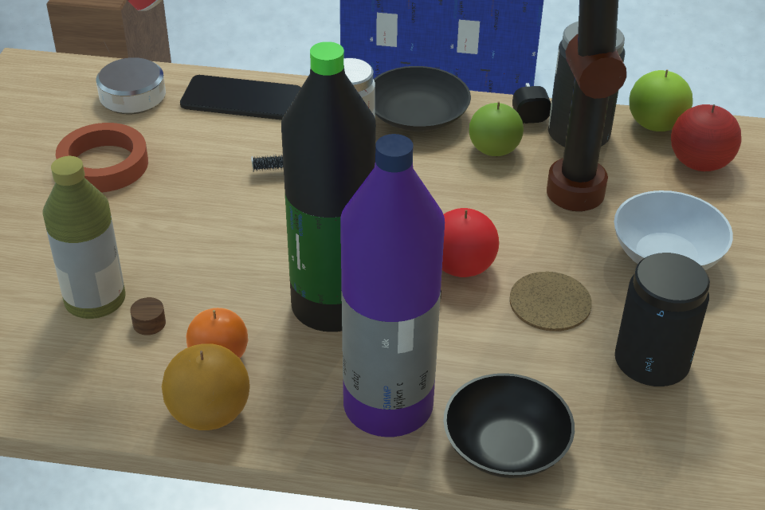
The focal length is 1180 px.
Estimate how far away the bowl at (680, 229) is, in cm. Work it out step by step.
Real span ≈ 12.6 cm
Opposite edges: (614, 224), (732, 234)
Apparent span = √((732 − 614)² + (234 − 224)²) = 118 px
Depth = focal length × real span / apparent span = 1180 × 12.6 / 118 = 126.0 cm
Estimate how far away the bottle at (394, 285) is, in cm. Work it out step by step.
Real span ≈ 8.4 cm
Opposite edges: (342, 285), (440, 285)
Apparent span = 440 − 342 = 98 px
Depth = focal length × real span / apparent span = 1180 × 8.4 / 98 = 101.1 cm
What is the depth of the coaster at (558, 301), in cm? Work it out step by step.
Real span ≈ 8.6 cm
Opposite edges: (510, 301), (591, 301)
Apparent span = 591 − 510 = 81 px
Depth = focal length × real span / apparent span = 1180 × 8.6 / 81 = 125.3 cm
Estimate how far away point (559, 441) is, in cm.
109.4
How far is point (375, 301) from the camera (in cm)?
99.8
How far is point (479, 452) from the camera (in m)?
1.10
